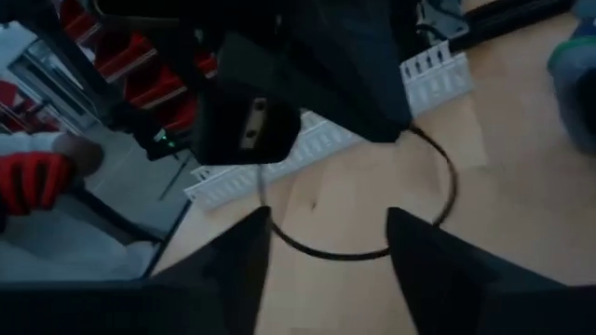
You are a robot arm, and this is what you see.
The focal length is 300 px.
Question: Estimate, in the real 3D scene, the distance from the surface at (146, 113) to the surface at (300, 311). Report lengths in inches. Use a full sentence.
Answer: The surface at (146, 113) and the surface at (300, 311) sit about 24.9 inches from each other.

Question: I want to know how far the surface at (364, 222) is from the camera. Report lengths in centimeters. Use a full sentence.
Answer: From the viewpoint of this photo, the surface at (364, 222) is 29.7 centimeters away.

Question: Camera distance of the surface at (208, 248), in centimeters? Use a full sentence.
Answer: The z-distance from the camera to the surface at (208, 248) is 7.2 centimeters.

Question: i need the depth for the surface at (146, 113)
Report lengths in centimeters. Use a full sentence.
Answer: From the viewpoint of this photo, the surface at (146, 113) is 71.3 centimeters away.

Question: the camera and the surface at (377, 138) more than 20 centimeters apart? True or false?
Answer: False

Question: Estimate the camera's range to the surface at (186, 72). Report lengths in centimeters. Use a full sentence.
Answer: The surface at (186, 72) lies at roughly 54.2 centimeters from the camera.

